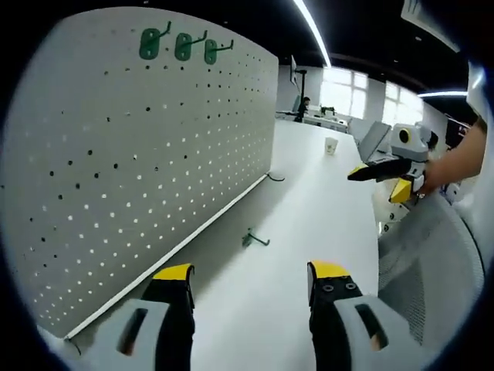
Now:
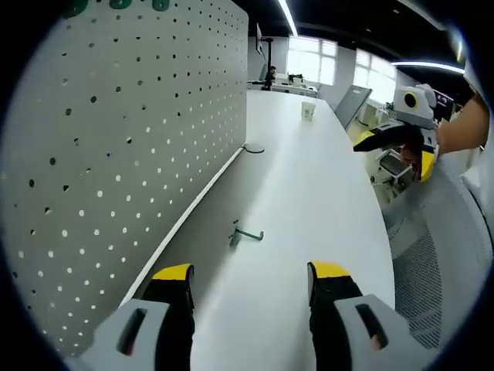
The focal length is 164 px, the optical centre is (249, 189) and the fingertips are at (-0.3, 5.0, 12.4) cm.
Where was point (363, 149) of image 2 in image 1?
[356, 181]
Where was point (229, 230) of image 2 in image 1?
[244, 235]
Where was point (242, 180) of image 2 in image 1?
[261, 201]
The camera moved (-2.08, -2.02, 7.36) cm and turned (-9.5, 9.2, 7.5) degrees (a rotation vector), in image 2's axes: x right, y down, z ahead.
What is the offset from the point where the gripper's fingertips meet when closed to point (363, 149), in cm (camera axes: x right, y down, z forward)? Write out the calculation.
Match in image 1: (356, 181)
Lens distortion: too large to triangulate
Estimated depth ~ 18.3 cm
Right of the camera ~ 15.8 cm
Down from the camera ~ -5.5 cm
From the fingertips = (right, down, depth) - fingertips = (15.8, -5.5, 18.3) - (-0.3, 5.0, 12.4) = (16.1, -10.5, 5.9) cm
Between the fingers? no
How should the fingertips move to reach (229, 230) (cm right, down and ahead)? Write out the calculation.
Match in image 1: (244, 235)
Lens distortion: small
With the camera's turn undone = (244, 235) rotated by (9.5, -9.2, -7.5) degrees = (222, 209)
Parallax in y = 209 - 230 = -21 px
Pixels from centre = 209 - 189 = 20 px
Depth = (focal length * move down - pixels from centre * move ahead) / parallax = (164 * (-2.02) - 20 * 7.36) / (-21) = (-331.28 - 147.2) / (-21) = -478.48 / (-21) = 22.8 cm
Right of the camera ~ -2.8 cm
Down from the camera ~ 5.9 cm
From the fingertips = (right, down, depth) - fingertips = (-2.8, 5.9, 22.8) - (-0.3, 5.0, 12.4) = (-2.5, 0.9, 10.4) cm
Between the fingers? no
